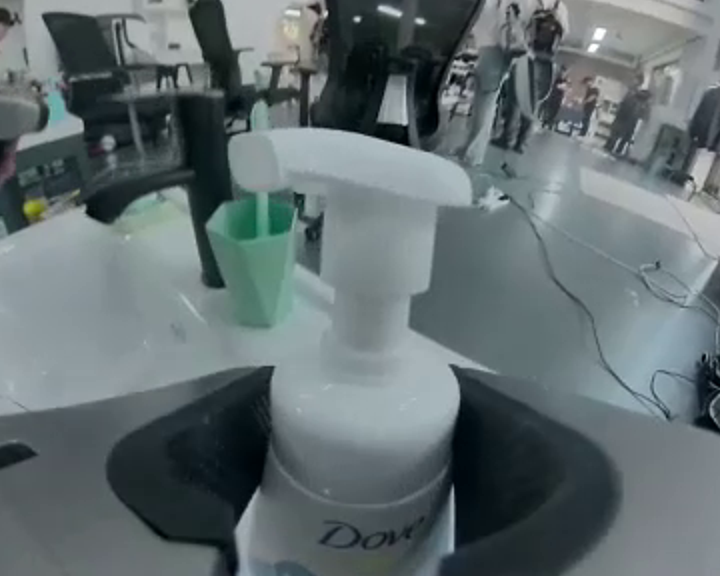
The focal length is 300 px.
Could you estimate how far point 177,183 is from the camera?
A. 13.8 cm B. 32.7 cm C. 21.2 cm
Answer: C
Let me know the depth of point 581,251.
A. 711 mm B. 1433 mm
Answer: B
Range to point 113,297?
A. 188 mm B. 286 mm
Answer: B
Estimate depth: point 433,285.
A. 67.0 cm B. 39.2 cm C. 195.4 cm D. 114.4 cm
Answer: D
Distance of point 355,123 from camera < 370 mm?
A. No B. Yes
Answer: A
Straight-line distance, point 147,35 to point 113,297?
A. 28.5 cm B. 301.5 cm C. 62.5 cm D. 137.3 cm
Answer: B
